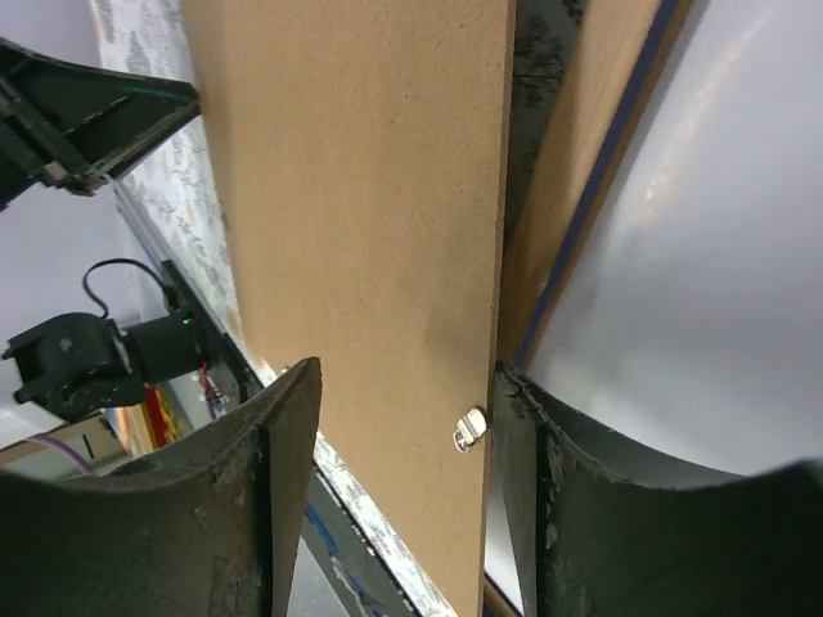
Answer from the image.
Suppose a laser rangefinder on the camera measures both. Which reflection returns sooner, the small metal clip at column 470, row 429 or the dark blue strip at column 650, row 48?
Options: the dark blue strip | the small metal clip
the dark blue strip
Towing the small metal clip at column 470, row 429 and the dark blue strip at column 650, row 48 away from the lens together, is the small metal clip at column 470, row 429 the trailing one?
Options: yes | no
no
If this photo were mirrored left-to-right, would the dark blue strip at column 650, row 48 then appear to the left of the small metal clip at column 470, row 429?
Options: yes | no
yes
If this photo were flipped left-to-right, would the dark blue strip at column 650, row 48 be to the left or right of the small metal clip at column 470, row 429?
Options: right | left
left
